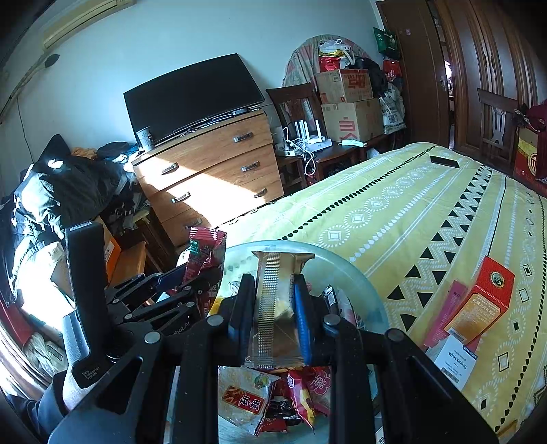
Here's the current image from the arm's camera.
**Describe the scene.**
A black gripper holds a shiny packet over a round, clear bowl filled with colourful packets. The bowl rests on a bed with a patterned yellow-green cover, with a few small boxes lying to the right. Behind it are a wooden chest of drawers with a screen on top, stacked cardboard boxes and wooden chairs.

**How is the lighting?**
The room is lit unevenly, with bright patches of light on the drawers and darker areas at the left and right.

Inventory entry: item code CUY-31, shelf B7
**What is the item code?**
The item code is CUY-31.

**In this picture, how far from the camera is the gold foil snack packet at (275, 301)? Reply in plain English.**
0.105m, roughly.

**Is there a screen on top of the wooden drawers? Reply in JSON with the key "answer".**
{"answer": "yes"}

